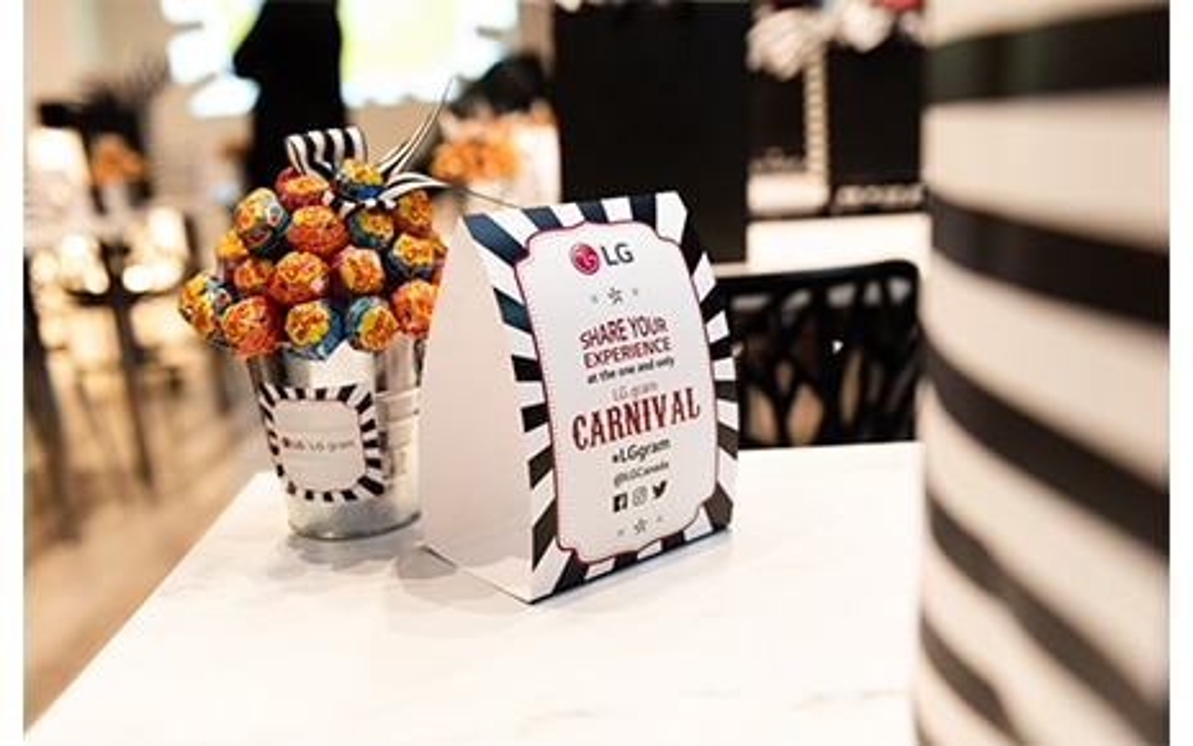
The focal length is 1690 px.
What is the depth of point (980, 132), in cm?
55.2
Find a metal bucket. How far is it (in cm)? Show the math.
Pixel: (343, 436)
Opposite edges: (332, 353), (358, 536)
Size in the image = √((358 − 332)² + (536 − 353)²) = 185 px
True size ≈ 11.3 cm
Distance from the camera = focal length × true size / size in the image = 1690 × 11.3 / 185 = 103.2 cm
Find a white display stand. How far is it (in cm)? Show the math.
Pixel: (574, 394)
Opposite edges: (538, 595), (610, 199)
Size in the image = √((610 − 538)² + (595 − 199)²) = 402 px
True size ≈ 23.0 cm
Distance from the camera = focal length × true size / size in the image = 1690 × 23.0 / 402 = 96.7 cm
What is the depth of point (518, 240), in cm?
94.9
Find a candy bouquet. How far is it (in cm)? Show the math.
Pixel: (332, 325)
Opposite edges: (322, 135), (343, 536)
Size in the image = √((343 − 322)² + (536 − 135)²) = 402 px
True size ≈ 24.2 cm
Distance from the camera = focal length × true size / size in the image = 1690 × 24.2 / 402 = 101.7 cm
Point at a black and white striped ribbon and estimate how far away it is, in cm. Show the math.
Pixel: (353, 147)
Opposite edges: (291, 160), (446, 183)
Size in the image = √((446 − 291)² + (183 − 160)²) = 157 px
True size ≈ 9.6 cm
Distance from the camera = focal length × true size / size in the image = 1690 × 9.6 / 157 = 103.3 cm
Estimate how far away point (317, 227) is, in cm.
100.2
